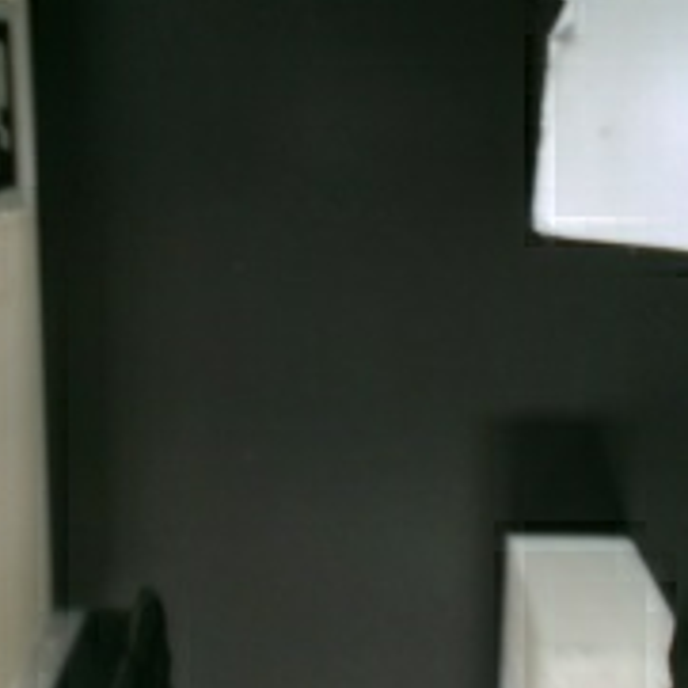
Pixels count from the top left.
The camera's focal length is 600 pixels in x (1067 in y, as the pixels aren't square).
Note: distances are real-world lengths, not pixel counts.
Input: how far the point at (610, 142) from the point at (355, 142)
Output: The distance is about 2.3 inches.
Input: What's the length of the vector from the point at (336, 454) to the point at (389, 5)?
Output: Around 2.4 inches.
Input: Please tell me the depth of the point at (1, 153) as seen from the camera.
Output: Approximately 5.1 inches.
